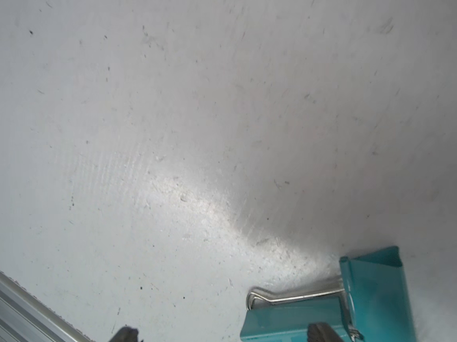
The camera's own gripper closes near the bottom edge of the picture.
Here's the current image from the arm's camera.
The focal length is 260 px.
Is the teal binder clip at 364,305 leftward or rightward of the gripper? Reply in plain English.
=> That's right.
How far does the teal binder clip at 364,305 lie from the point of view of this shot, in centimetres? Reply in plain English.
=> Estimated at 11.5 centimeters.
